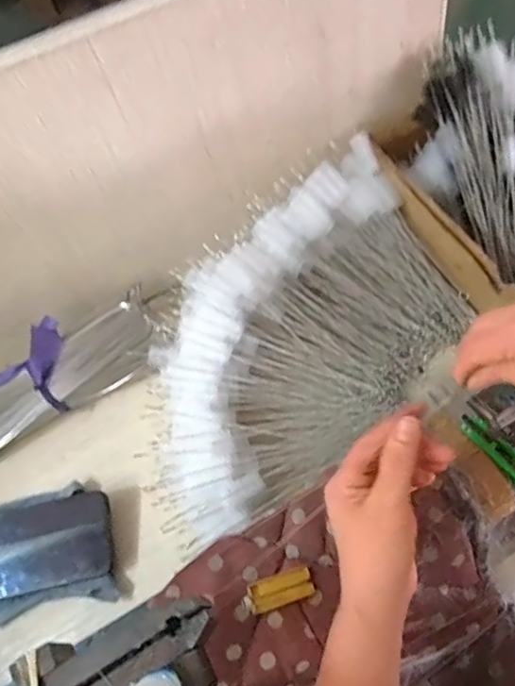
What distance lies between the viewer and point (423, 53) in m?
0.570

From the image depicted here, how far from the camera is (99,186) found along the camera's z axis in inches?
20.68

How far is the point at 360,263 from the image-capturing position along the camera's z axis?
22.27 inches

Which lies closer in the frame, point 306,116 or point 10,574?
point 10,574

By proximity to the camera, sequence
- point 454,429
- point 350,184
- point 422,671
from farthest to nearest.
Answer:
point 350,184, point 454,429, point 422,671

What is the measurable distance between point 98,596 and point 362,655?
27.0 cm

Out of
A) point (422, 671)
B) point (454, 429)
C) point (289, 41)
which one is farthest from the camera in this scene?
point (289, 41)

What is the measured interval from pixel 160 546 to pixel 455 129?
52.7cm

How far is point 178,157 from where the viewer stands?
54.2 centimetres

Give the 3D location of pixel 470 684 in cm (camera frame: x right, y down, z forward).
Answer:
(16.9, 27.4, 37.3)

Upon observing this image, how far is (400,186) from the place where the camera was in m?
0.571

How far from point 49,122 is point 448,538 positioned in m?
0.461

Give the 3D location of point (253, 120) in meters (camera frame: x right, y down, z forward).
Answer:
(0.001, -0.213, 0.545)

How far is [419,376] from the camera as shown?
1.774 ft

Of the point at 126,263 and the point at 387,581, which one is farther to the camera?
the point at 126,263

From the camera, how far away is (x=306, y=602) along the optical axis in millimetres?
389

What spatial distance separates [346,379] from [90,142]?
1.002ft

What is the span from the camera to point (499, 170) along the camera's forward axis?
21.88 inches

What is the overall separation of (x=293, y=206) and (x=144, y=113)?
156 mm

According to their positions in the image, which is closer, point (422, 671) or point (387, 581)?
point (387, 581)

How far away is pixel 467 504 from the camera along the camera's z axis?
0.399m

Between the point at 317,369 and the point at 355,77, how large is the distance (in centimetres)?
30.6

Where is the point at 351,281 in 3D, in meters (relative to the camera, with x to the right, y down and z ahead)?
(0.103, -0.063, 0.562)
